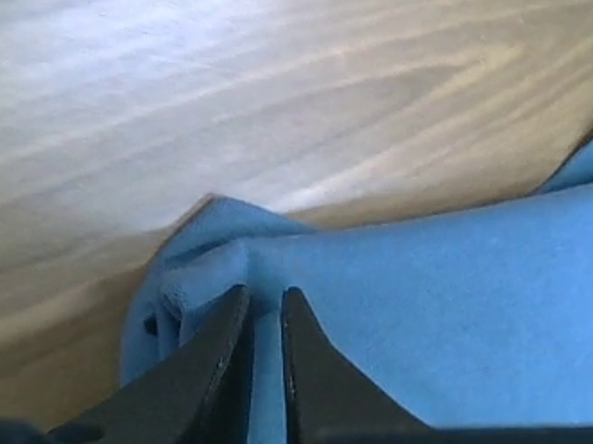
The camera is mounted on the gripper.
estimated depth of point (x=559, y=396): 232 mm.
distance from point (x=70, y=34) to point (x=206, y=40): 31 mm.
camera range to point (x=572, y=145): 238 mm.
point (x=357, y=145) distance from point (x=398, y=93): 20 mm.
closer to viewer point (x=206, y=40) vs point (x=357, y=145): Point (x=206, y=40).
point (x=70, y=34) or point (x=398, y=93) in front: Point (x=70, y=34).
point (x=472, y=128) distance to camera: 208 mm.
